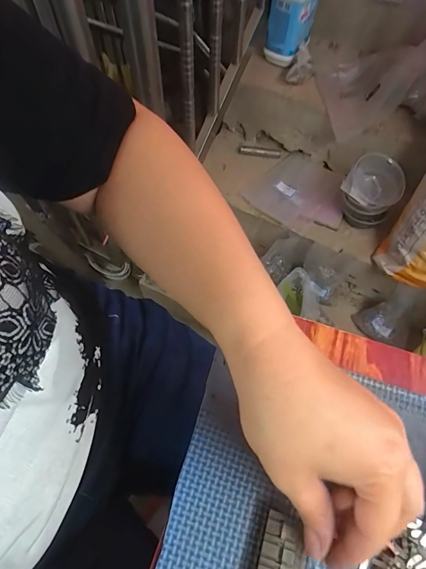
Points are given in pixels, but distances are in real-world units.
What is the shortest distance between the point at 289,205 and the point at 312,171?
6.49 inches

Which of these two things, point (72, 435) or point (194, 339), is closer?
point (72, 435)

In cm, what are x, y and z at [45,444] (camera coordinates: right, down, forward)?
(-12.2, 11.6, 26.8)

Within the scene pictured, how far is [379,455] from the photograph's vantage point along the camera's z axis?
0.550 ft

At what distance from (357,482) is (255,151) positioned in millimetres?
1071

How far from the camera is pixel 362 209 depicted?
88.8cm

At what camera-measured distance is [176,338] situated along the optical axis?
0.448m

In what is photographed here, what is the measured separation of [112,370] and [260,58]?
1.061 meters

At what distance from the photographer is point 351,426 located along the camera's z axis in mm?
169

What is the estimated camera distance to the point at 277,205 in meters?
1.031

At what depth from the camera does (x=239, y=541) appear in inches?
8.63

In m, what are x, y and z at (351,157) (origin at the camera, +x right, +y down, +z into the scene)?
(0.384, -0.352, 1.027)

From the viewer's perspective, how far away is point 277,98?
1.026 meters

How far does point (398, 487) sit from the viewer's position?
167 mm

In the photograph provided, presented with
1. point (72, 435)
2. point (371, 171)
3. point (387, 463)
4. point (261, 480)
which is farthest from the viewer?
point (371, 171)

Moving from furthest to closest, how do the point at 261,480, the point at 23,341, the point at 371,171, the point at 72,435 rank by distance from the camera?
1. the point at 371,171
2. the point at 72,435
3. the point at 261,480
4. the point at 23,341

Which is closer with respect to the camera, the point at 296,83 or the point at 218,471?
the point at 218,471

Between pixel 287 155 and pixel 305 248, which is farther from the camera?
pixel 287 155

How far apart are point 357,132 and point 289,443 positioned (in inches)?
39.43

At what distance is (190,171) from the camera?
0.265m

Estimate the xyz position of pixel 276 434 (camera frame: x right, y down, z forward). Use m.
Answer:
(0.031, 0.072, 0.177)

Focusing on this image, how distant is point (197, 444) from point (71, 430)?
109 mm

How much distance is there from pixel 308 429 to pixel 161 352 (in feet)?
0.895
